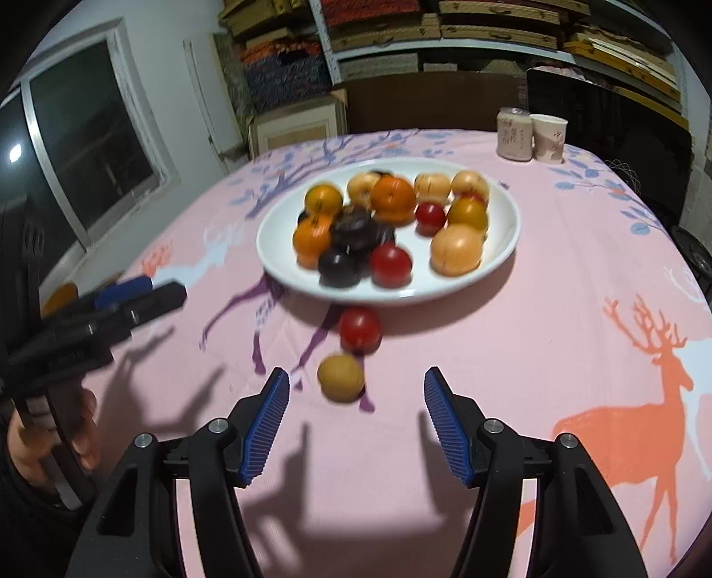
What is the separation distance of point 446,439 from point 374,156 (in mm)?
485

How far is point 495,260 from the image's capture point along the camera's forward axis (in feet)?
0.554

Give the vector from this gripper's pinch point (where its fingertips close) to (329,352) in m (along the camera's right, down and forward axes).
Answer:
(-0.021, -0.002, 0.062)

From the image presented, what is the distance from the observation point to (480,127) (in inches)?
37.99

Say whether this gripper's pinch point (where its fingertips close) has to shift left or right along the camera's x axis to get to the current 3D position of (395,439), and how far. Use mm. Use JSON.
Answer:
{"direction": "right", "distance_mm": 20}

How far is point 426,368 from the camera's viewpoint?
168mm

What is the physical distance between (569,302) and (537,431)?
0.366 ft

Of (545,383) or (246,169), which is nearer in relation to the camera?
(545,383)

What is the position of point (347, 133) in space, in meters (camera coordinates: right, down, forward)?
(-0.052, -0.849, 1.183)

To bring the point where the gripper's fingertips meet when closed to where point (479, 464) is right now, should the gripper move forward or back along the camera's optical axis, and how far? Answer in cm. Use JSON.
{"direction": "back", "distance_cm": 7.0}

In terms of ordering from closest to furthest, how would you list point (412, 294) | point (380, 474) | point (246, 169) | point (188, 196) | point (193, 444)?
point (193, 444) < point (380, 474) < point (412, 294) < point (246, 169) < point (188, 196)

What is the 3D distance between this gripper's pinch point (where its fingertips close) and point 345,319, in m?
0.056

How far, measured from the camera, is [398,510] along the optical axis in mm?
112

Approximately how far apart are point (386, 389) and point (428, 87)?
1318 mm

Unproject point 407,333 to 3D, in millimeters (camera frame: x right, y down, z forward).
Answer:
(35, 21, 189)

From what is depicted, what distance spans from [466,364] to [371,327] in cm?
6.6

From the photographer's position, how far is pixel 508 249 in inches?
6.89

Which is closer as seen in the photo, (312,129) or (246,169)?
(246,169)

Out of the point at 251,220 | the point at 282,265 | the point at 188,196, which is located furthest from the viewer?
the point at 188,196

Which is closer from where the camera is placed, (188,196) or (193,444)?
(193,444)

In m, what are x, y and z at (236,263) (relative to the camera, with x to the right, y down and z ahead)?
(-0.141, -0.046, 0.295)

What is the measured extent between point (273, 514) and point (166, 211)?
148.2 centimetres

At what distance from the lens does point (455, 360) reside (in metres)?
0.167

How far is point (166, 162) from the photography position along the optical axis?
1.027m

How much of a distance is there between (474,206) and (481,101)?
1.144 m

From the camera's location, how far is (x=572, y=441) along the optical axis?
0.057m

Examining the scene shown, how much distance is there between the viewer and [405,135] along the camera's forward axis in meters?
0.506
